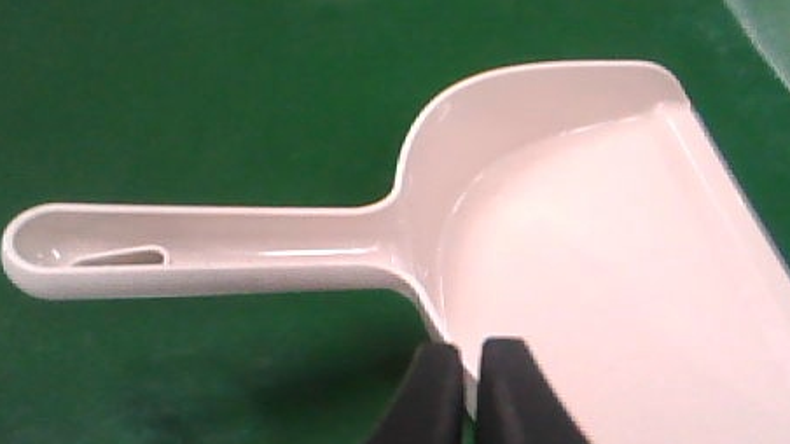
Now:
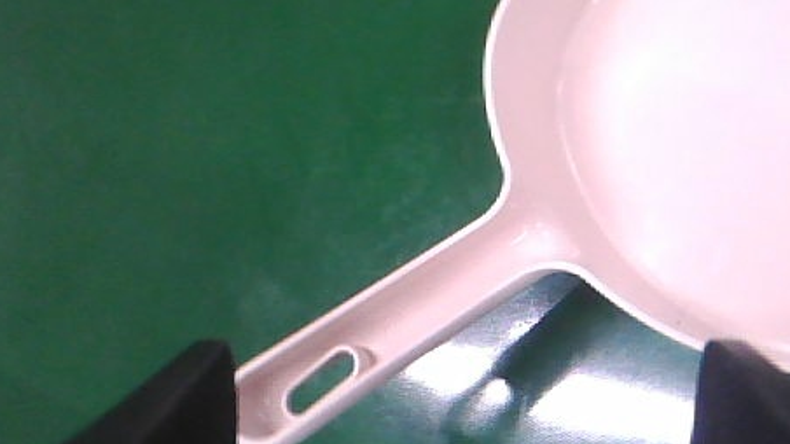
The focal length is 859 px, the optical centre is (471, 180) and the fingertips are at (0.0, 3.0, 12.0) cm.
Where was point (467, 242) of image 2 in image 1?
[323, 224]
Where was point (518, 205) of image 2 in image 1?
[389, 222]
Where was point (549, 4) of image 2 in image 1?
[490, 121]
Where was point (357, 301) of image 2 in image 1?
[200, 213]
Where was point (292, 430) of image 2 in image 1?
[59, 272]
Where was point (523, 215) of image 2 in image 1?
[383, 234]
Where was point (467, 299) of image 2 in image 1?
[298, 260]
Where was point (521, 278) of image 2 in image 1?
[359, 269]
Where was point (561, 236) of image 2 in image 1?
[408, 268]
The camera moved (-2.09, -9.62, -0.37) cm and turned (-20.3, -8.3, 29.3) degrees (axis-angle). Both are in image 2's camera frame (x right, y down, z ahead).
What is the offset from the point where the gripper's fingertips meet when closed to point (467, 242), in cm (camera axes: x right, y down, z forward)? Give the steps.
Same point in image 1: (323, 224)
Lens distortion: small
Without the rotation = (323, 224) rotated by (20.3, 8.3, -29.3) degrees = (405, -36)
Disparity in y = -36 − 242 = -278 px
Pixels from centre = -36 − 180 = -216 px
Depth = (focal length × move down − pixels from centre × move ahead) ÷ disparity = (859 × (-9.62) − (-216) × (-0.37)) ÷ (-278) = (-8263.58 − 79.92) ÷ (-278) = -8343.5 ÷ (-278) = 30.0 cm
Right of the camera = (x − centre x) × depth ÷ focal length = (467 − 471) × 30.0 ÷ 859 = -0.1 cm
Down from the camera = (y − centre y) × depth ÷ focal length = (242 − 180) × 30.0 ÷ 859 = 2.2 cm
From the fingertips = (right, down, depth) − fingertips = (-0.1, 2.2, 30.0) − (0.0, 3.0, 12.0) = (-0.1, -0.8, 18.0) cm
Would the fingertips close on that exact spot? no
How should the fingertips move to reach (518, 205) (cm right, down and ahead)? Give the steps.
Same point in image 1: (389, 222)
Lens distortion: small
Without the rotation = (389, 222) rotated by (20.3, 8.3, -29.3) degrees = (462, -72)
Disparity in y = -72 − 205 = -277 px
Pixels from centre = -72 − 180 = -252 px
Depth = (focal length × move down − pixels from centre × move ahead) ÷ disparity = (859 × (-9.62) − (-252) × (-0.37)) ÷ (-277) = (-8263.58 − 93.24) ÷ (-277) = -8356.82 ÷ (-277) = 30.2 cm
Right of the camera = (x − centre x) × depth ÷ focal length = (518 − 471) × 30.2 ÷ 859 = 1.7 cm
Down from the camera = (y − centre y) × depth ÷ focal length = (205 − 180) × 30.2 ÷ 859 = 0.9 cm
From the fingertips = (right, down, depth) − fingertips = (1.7, 0.9, 30.2) − (0.0, 3.0, 12.0) = (1.7, -2.1, 18.2) cm
Would the fingertips close on that exact spot? no
